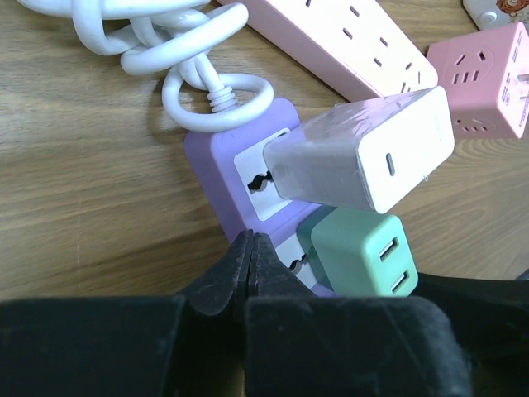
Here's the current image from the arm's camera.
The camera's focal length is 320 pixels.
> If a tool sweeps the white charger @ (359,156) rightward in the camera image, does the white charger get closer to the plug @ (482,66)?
yes
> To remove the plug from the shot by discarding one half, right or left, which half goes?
right
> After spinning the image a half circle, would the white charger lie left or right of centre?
left
